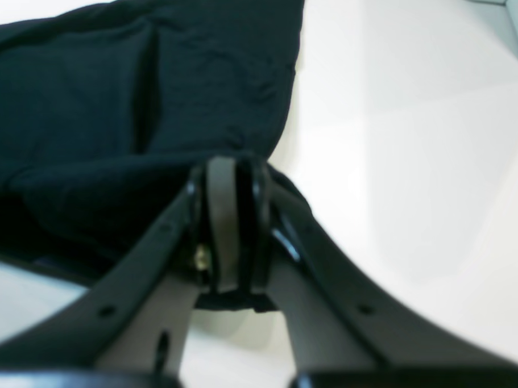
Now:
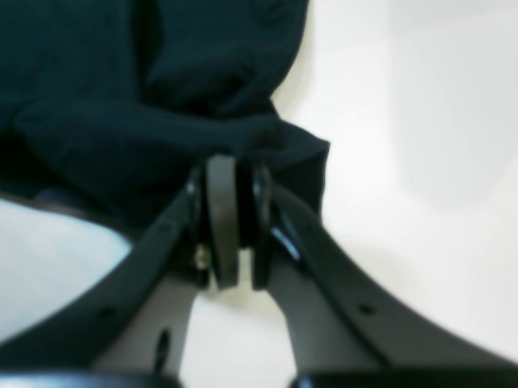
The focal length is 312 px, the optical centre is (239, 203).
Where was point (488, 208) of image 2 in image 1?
[457, 281]
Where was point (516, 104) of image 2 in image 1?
[480, 181]
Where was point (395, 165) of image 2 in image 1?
[371, 238]
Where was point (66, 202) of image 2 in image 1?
[63, 271]
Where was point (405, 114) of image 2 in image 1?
[381, 189]
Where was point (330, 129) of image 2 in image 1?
[312, 201]
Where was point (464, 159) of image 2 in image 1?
[434, 233]
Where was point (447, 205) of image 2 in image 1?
[419, 277]
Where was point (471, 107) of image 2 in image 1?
[439, 183]
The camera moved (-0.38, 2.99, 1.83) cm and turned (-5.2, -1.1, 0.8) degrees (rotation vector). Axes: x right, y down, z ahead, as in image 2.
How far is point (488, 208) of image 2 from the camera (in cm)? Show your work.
Same point in image 1: (457, 281)
Lens distortion: small
Without the rotation = (457, 281) rotated by (5.2, 1.1, -0.8) degrees = (463, 249)
Disparity in y = 249 - 208 = 41 px
Pixels from centre = 249 - 203 = 46 px
Depth = (focal length · move down - pixels from centre · move ahead) / disparity = (312 · 2.99 - 46 · 1.83) / 41 = (932.88 - 84.18) / 41 = 848.7 / 41 = 20.7 cm
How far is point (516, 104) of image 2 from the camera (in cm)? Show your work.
Same point in image 1: (480, 181)
Lens distortion: small
Without the rotation = (480, 181) rotated by (5.2, 1.1, -0.8) degrees = (492, 148)
Disparity in y = 148 - 104 = 44 px
Pixels from centre = 148 - 203 = -55 px
Depth = (focal length · move down - pixels from centre · move ahead) / disparity = (312 · 2.99 - (-55) · 1.83) / 44 = (932.88 - (-100.65)) / 44 = 1033.53 / 44 = 23.5 cm
